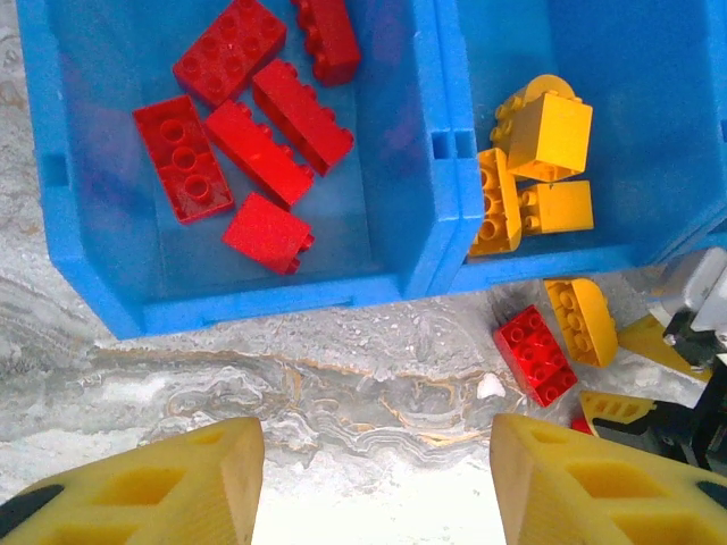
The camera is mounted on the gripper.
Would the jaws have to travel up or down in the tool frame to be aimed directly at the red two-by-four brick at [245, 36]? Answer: up
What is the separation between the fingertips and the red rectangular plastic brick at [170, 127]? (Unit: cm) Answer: 21.9 centimeters
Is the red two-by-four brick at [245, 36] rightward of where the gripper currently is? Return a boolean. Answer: false
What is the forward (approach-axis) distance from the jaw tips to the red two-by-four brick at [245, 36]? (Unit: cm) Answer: 21.4 centimeters
